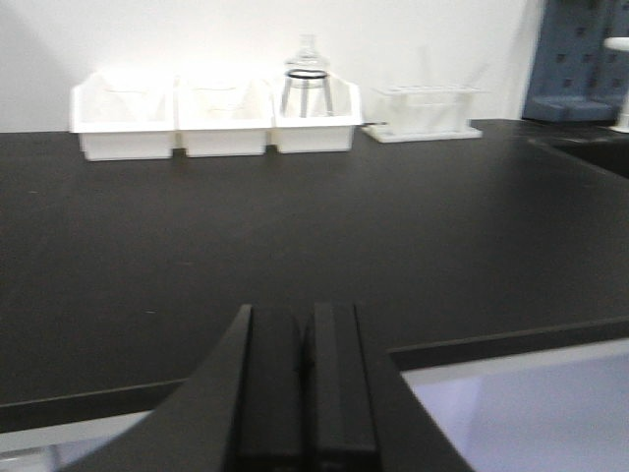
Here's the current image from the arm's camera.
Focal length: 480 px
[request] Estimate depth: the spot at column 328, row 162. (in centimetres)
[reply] 82.1 cm.
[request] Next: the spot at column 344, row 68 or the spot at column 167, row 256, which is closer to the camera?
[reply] The spot at column 167, row 256.
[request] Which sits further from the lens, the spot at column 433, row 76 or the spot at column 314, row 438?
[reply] The spot at column 433, row 76.
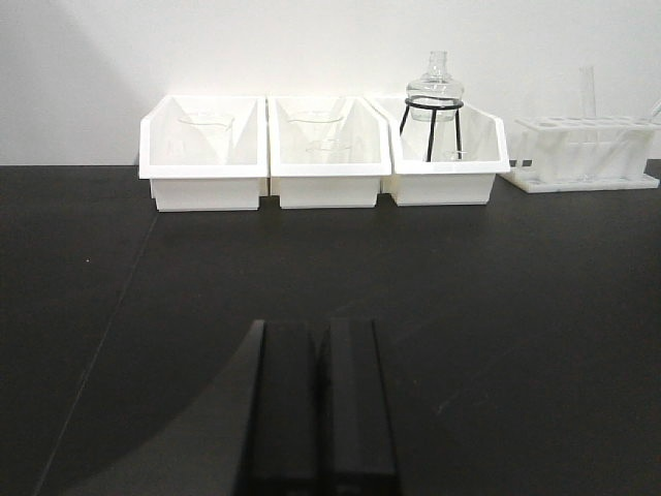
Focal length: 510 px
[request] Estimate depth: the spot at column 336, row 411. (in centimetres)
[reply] 8.2 cm.
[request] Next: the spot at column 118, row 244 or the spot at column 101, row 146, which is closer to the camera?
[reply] The spot at column 118, row 244.
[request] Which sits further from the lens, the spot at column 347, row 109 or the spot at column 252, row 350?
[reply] The spot at column 347, row 109.
